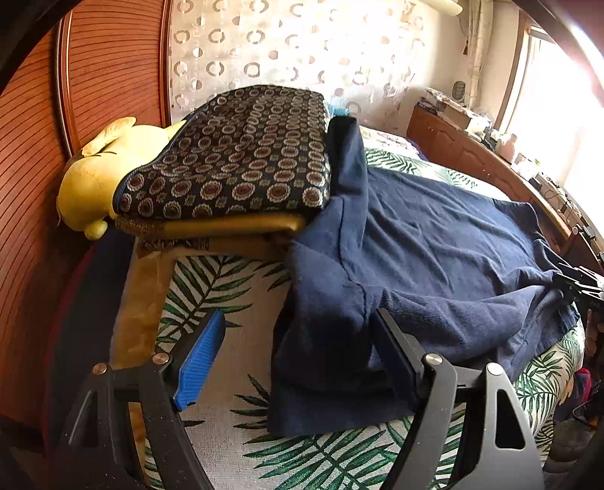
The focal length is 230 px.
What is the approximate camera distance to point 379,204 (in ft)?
0.712

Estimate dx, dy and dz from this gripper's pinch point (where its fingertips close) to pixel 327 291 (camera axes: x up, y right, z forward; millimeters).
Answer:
(16, 15, -19)

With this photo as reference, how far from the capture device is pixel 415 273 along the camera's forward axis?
6.97 inches

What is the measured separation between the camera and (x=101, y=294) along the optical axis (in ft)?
1.138

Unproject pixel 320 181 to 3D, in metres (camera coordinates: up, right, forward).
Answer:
(0.051, 0.017, 0.158)

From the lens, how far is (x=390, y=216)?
0.225 m

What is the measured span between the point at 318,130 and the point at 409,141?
59.71 inches

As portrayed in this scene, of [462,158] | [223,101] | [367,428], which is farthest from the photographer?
[462,158]

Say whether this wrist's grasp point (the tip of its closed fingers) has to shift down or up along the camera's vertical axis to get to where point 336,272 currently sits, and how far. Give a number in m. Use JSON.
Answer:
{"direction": "up", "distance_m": 0.024}

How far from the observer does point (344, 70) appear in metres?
1.502

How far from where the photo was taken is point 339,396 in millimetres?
106

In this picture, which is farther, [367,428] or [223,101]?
[223,101]

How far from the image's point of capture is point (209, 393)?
10.5cm

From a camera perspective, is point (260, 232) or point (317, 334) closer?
point (317, 334)

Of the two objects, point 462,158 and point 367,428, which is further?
point 462,158

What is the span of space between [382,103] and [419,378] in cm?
229.3

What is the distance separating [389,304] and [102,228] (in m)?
0.629

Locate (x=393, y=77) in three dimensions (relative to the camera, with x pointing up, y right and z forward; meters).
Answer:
(1.571, 0.868, 1.498)

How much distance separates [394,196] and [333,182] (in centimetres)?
11.8

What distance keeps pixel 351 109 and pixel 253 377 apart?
220.1cm

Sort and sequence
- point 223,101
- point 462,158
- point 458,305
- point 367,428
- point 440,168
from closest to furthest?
point 367,428 < point 458,305 < point 223,101 < point 440,168 < point 462,158

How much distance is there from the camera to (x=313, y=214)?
0.150m

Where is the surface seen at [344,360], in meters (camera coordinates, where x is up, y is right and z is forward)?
(-0.054, 0.024, 0.105)

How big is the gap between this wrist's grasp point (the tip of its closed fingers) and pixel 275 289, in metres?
0.030

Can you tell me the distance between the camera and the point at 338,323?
0.104 metres

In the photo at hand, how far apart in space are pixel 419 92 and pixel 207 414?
2533mm

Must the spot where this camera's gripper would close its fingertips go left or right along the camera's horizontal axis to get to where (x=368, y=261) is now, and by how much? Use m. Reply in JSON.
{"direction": "right", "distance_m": 0.055}
